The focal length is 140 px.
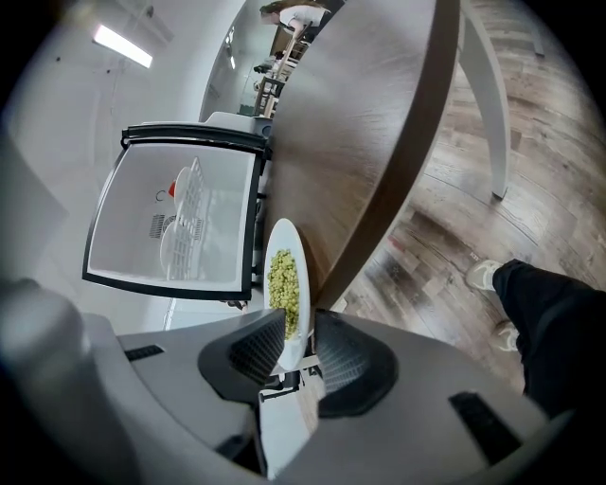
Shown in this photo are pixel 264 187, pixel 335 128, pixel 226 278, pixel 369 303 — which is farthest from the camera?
pixel 369 303

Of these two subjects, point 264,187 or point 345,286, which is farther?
point 264,187

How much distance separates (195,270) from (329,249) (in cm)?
52.4

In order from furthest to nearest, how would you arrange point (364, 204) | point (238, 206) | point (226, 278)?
1. point (238, 206)
2. point (226, 278)
3. point (364, 204)

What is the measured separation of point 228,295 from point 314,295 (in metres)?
0.246

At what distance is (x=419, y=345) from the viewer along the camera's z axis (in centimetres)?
4.9

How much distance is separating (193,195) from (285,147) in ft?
1.142

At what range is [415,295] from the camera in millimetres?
626

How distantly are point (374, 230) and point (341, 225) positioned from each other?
0.061 feet

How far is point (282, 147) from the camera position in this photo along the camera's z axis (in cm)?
25.5

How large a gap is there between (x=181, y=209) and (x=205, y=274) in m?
0.238

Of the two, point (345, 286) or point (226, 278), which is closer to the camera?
point (345, 286)

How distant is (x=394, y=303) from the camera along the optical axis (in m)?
0.731

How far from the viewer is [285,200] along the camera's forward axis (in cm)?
19.2

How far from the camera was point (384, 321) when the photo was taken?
2.512 feet

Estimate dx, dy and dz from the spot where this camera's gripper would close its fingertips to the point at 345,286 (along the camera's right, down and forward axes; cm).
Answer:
(3.7, -2.1, -1.0)

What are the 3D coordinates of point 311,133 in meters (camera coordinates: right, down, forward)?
(0.008, -0.114, 0.129)

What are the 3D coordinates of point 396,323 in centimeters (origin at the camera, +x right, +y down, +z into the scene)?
(55.3, 48.6, 69.6)

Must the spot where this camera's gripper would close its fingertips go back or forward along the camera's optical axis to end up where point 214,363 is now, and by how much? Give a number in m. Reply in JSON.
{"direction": "back", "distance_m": 0.064}

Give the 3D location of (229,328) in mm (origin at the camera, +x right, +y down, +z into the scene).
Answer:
(-41, 49, 68)

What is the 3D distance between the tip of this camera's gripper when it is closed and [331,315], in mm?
30

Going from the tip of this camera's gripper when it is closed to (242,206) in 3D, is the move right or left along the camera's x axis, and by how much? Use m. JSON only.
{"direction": "left", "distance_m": 0.148}

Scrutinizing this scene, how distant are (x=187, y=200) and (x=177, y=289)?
24.8cm

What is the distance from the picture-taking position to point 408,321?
63.0cm

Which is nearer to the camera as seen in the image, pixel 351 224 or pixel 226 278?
pixel 351 224

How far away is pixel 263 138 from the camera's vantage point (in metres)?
0.359

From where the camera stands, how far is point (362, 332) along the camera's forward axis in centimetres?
7.0
